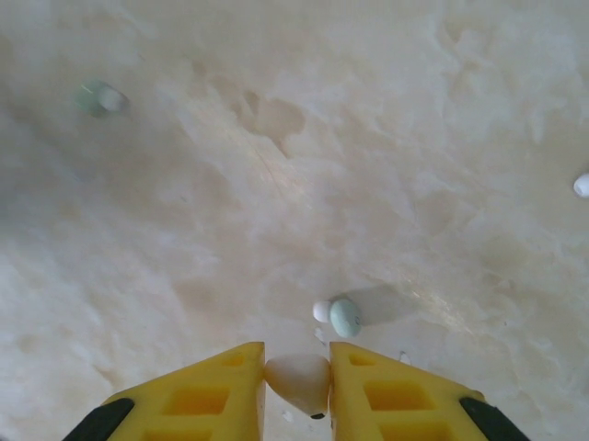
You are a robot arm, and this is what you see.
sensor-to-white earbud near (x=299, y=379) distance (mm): 83
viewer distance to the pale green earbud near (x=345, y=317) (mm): 198
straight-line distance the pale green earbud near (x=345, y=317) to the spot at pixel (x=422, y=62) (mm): 146
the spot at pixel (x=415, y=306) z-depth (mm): 206
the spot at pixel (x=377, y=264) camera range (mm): 207
